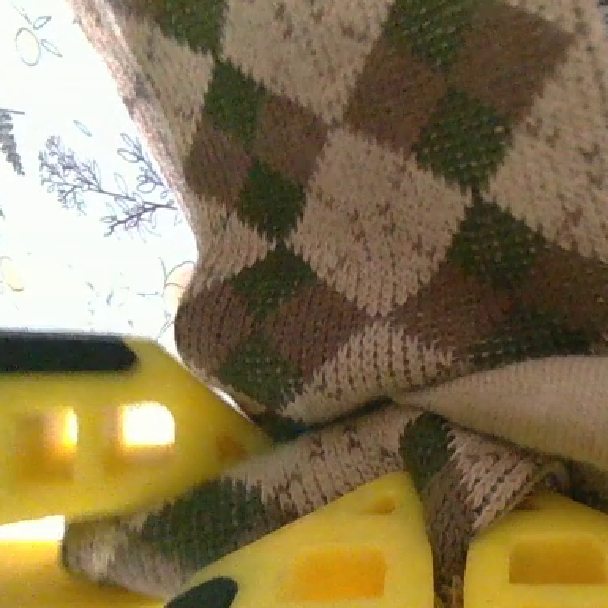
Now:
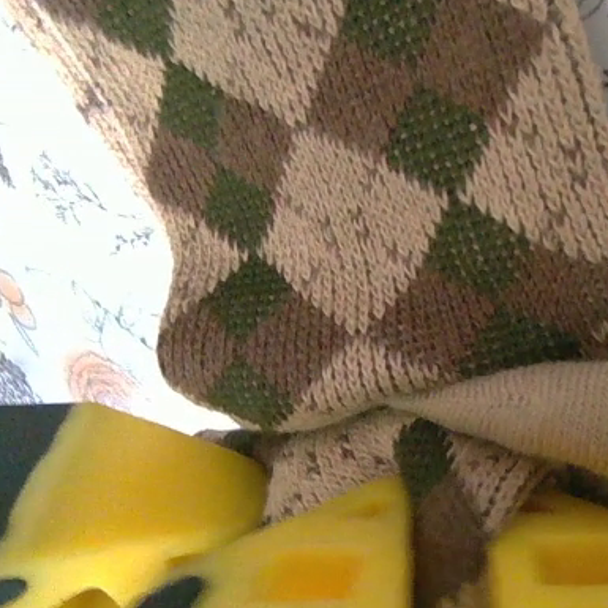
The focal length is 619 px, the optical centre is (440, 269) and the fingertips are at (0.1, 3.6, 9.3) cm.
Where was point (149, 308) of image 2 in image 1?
[137, 288]
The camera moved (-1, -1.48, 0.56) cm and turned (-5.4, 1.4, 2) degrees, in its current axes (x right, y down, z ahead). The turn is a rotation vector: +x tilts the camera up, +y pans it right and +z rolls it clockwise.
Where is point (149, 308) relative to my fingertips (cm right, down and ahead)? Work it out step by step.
Same point in image 1: (137, 288)
Lens distortion: small
Without the rotation = (137, 288) rotated by (5.4, -1.4, -2) degrees = (118, 240)
Disparity in y = 240 - 308 = -68 px
Pixels from centre = 240 - 269 = -29 px
Depth = (focal length · move down - pixels from centre · move ahead) / disparity = (619 · (-1.48) - (-29) · 0.56) / (-68) = (-916.12 - (-16.24)) / (-68) = -899.88 / (-68) = 13.2 cm
Right of the camera = (x - centre x) · depth / focal length = (149 - 440) · 13.2 / 619 = -6.2 cm
Down from the camera = (y - centre y) · depth / focal length = (308 - 269) · 13.2 / 619 = 0.8 cm
From the fingertips = (right, down, depth) - fingertips = (-6.2, 0.8, 13.2) - (0.1, 3.6, 9.3) = (-6.3, -2.8, 3.9) cm
If I closed now, would that point be between the fingertips? no
